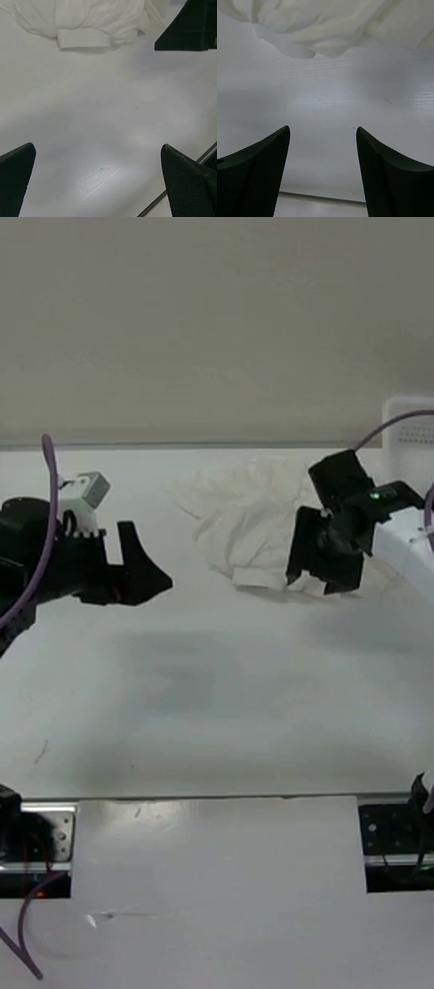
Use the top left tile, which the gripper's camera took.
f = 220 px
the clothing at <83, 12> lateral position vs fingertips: 3.0 cm left
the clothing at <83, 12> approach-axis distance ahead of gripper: 26.7 cm
